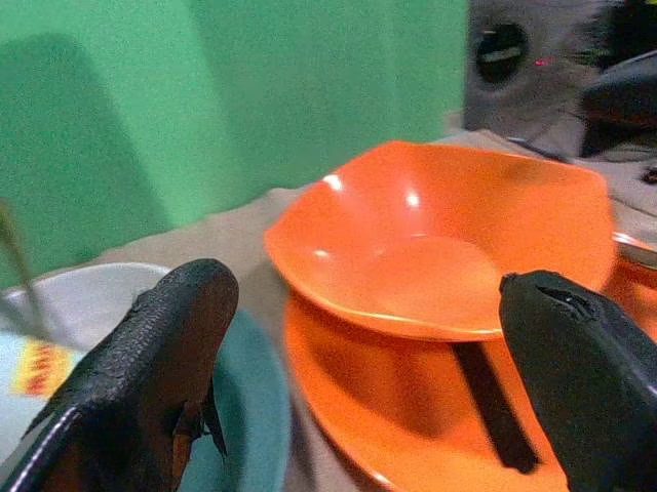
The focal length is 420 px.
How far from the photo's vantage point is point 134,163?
36.3 cm

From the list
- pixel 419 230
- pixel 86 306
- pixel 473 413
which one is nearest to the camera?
pixel 473 413

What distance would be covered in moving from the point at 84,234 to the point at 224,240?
0.13 meters

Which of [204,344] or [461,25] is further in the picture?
[461,25]

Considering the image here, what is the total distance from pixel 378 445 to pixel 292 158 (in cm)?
28.8

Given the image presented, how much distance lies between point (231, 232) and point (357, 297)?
164 millimetres

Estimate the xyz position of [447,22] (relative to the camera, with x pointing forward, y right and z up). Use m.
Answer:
(0.396, 0.111, 0.214)

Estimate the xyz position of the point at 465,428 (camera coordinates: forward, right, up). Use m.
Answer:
(0.200, 0.065, -0.087)

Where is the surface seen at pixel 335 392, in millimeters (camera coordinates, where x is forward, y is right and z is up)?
(219, 3, -76)

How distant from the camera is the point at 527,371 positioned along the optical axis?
0.288 feet

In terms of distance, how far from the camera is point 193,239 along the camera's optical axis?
38.4cm

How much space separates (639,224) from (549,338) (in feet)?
0.92

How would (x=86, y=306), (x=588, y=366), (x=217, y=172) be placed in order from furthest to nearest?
1. (x=217, y=172)
2. (x=86, y=306)
3. (x=588, y=366)

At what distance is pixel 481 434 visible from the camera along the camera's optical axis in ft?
0.64

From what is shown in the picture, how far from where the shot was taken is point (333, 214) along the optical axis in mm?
298

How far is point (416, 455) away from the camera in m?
0.19

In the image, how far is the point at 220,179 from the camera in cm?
39.7

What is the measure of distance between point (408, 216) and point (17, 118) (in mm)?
305

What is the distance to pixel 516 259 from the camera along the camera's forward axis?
26.9cm

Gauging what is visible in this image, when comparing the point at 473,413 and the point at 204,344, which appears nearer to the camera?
the point at 204,344

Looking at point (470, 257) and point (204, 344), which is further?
point (470, 257)

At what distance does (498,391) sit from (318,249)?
134mm

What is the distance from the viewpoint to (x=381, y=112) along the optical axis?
1.382 ft
